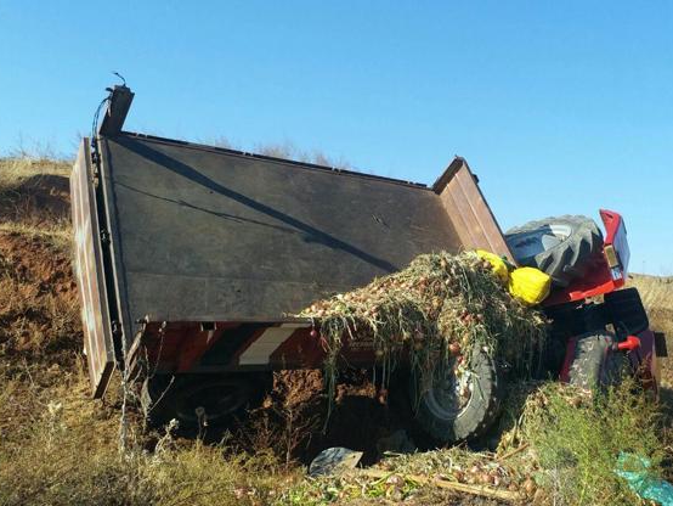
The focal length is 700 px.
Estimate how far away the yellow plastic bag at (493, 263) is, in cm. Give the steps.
Opposite edges: (476, 249), (507, 282)
Actual size ≈ 36.7 cm
Size in the image = sqrt((507 - 476)^2 + (282 - 249)^2) = 45 px
Depth = focal length * actual size / size in the image = 700 * 36.7 / 45 = 570.9 cm
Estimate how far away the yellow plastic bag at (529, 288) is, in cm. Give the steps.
Opposite edges: (508, 286), (551, 286)
Actual size ≈ 33.8 cm
Size in the image = 551 - 508 = 43 px
Depth = focal length * actual size / size in the image = 700 * 33.8 / 43 = 550.2 cm
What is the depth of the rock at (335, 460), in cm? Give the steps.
Opposite edges: (308, 466), (362, 455)
Actual size ≈ 36.9 cm
Size in the image = sqrt((362 - 308)^2 + (466 - 455)^2) = 55 px
Depth = focal length * actual size / size in the image = 700 * 36.9 / 55 = 469.6 cm
